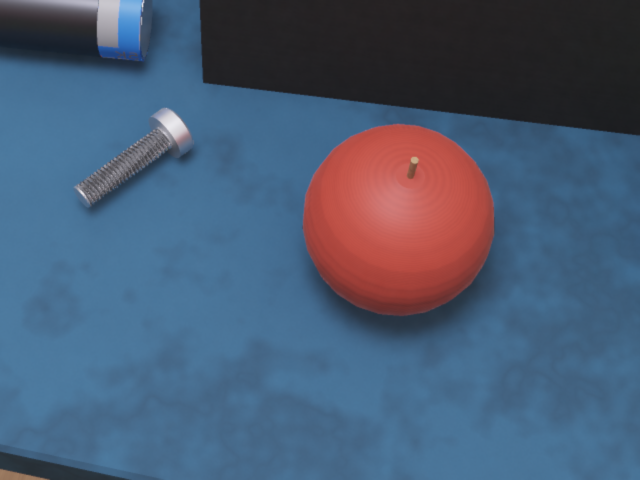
- depth at the point at 68,23: 44 centimetres
- viewer distance to the point at 98,112: 45 centimetres
- camera range to the bolt at 138,156: 43 centimetres
- distance between the bolt at 138,156 and the point at 98,112: 4 centimetres
